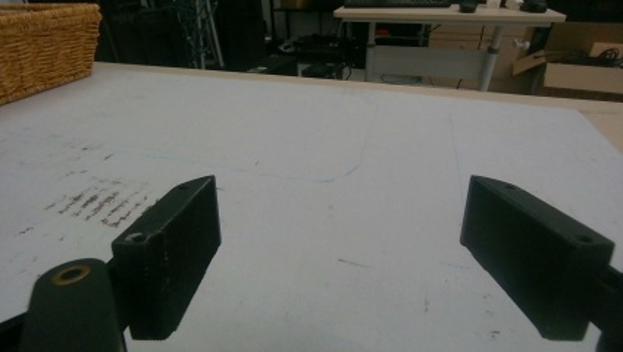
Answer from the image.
does the camera sit more than 0.99 m from the point at (174, 16)
Reply YES or NO.
Answer: YES
Please give distance of the point at (391, 137) from the point at (174, 16). Use m. Roughly is fine.
Answer: 2.1
How far into the scene is the point at (379, 74), counting from the camera? Use m. Roughly is fine.
Answer: 1.7
How far off is the point at (334, 59) from whoever took this picture? Use m. Roughly is fine.
Answer: 2.7
